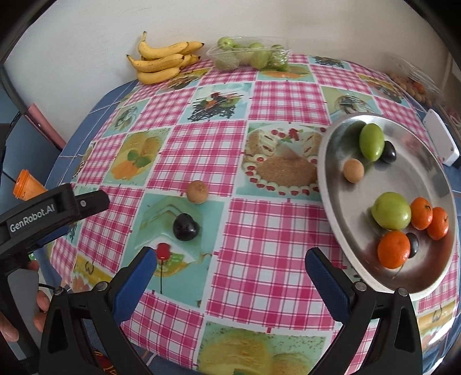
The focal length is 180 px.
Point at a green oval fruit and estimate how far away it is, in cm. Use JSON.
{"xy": [372, 141], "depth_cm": 14.9}
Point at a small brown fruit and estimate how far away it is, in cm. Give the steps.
Location: (197, 192)
Edge pixels: (185, 192), (209, 192)
Size in pixels = 209 - 185 = 24 px
Real size ≈ 2.5 cm
Depth = focal length × real size / size in pixels = 180 × 2.5 / 24 = 18.8 cm
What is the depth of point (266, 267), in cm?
14.9
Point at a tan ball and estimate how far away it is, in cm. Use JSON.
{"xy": [353, 171], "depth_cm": 15.0}
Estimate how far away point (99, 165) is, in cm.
28.6
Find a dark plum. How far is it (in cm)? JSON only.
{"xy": [186, 227], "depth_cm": 16.5}
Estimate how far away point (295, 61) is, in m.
0.314
